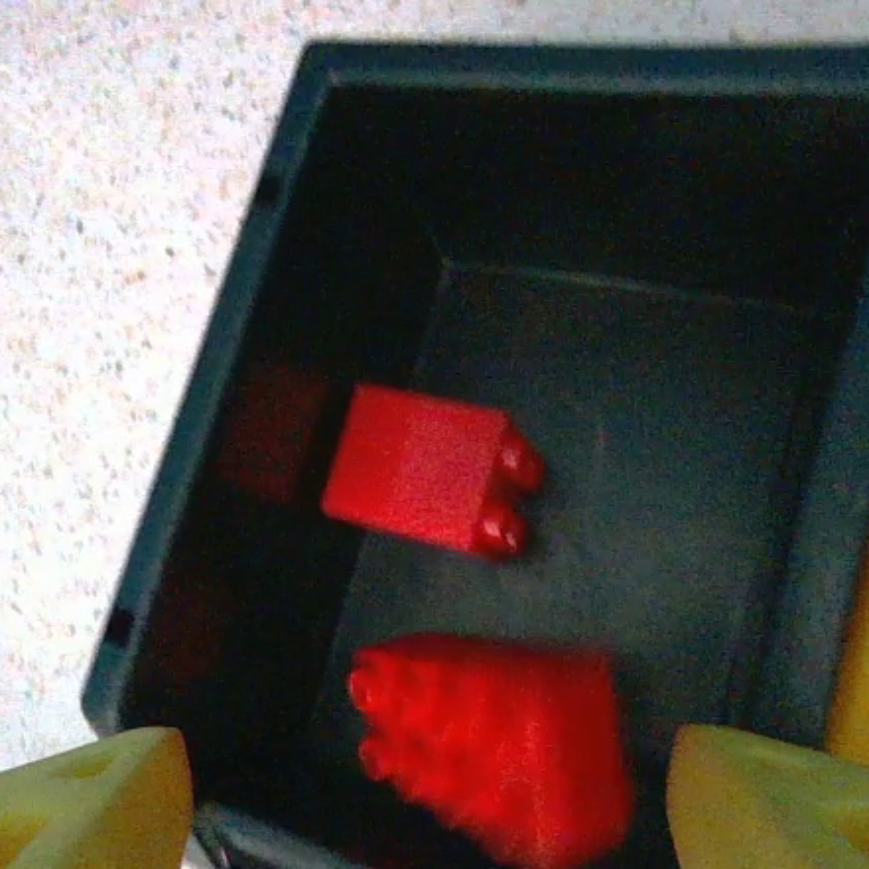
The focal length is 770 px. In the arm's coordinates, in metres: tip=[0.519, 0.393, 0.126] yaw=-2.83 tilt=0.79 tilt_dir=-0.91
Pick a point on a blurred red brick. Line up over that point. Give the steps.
Blurred red brick: at (503, 749)
Going straight down, the gripper lands at: (516, 743)
Gap right in the picture ≈ -0.003 m
Gap up in the picture ≈ -0.001 m
Picture right, in the arm's axes = (cos(yaw), sin(yaw)) = (cos(-2.83), sin(-2.83)) = (-0.952, -0.307)
Picture up, in the arm's axes = (-sin(yaw), cos(yaw)) = (0.307, -0.952)
Move = gap right × picture right + gap up × picture up = -0.003 × (-0.952, -0.307) + (-0.001) × (0.307, -0.952) = (0.003, 0.002) m
Goal = tip + move = (0.519, 0.393) + (0.003, 0.002) = (0.522, 0.395) m
Length of the move = √(0.003² + 0.002²) = 0.004 m
Lined up before moving (within 0.02 m)? 0.004 < 0.02, so yes
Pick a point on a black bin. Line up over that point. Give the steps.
Black bin: at (609, 64)
Going straight down, the gripper lands at: (516, 743)
Gap right in the picture ≈ 0.027 m
Gap up in the picture ≈ 0.114 m
Picture right, in the arm's axes = (cos(yaw), sin(yaw)) = (cos(-2.83), sin(-2.83)) = (-0.952, -0.307)
Picture up, in the arm's axes = (-sin(yaw), cos(yaw)) = (0.307, -0.952)
Move = gap right × picture right + gap up × picture up = 0.027 × (-0.952, -0.307) + 0.114 × (0.307, -0.952) = (0.009, -0.117) m
Goal = tip + move = (0.519, 0.393) + (0.009, -0.117) = (0.528, 0.276) m
Length of the move = √(0.009² + (-0.117)²) = 0.117 m
Lined up before moving (within 0.02 m)? 0.117 ≥ 0.02, so no
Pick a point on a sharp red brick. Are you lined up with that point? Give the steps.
Sharp red brick: at (424, 469)
Going straight down, the gripper lands at: (516, 743)
Gap right in the picture ≈ -0.023 m
Gap up in the picture ≈ 0.058 m
Picture right, in the arm's axes = (cos(yaw), sin(yaw)) = (cos(-2.83), sin(-2.83)) = (-0.952, -0.307)
Picture up, in the arm's axes = (-sin(yaw), cos(yaw)) = (0.307, -0.952)
Move = gap right × picture right + gap up × picture up = -0.023 × (-0.952, -0.307) + 0.058 × (0.307, -0.952) = (0.040, -0.048) m
Goal = tip + move = (0.519, 0.393) + (0.040, -0.048) = (0.559, 0.345) m
Length of the move = √(0.040² + (-0.048)²) = 0.062 m
Lined up (within 0.02 m)? 0.062 ≥ 0.02, so no
